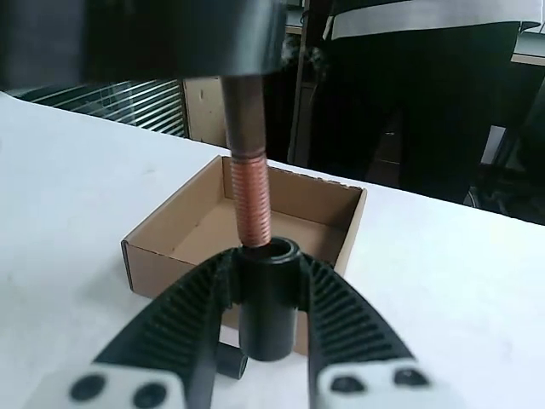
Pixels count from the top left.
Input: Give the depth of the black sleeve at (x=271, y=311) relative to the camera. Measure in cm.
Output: 12.6 centimeters.
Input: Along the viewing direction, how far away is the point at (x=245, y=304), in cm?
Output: 12.8 centimeters.
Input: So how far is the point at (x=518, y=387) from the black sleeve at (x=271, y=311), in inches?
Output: 8.8 inches.
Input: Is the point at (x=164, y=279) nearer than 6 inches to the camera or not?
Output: No.
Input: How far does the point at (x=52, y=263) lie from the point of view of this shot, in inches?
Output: 12.5 inches.
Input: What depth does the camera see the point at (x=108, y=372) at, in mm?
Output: 76 millimeters.
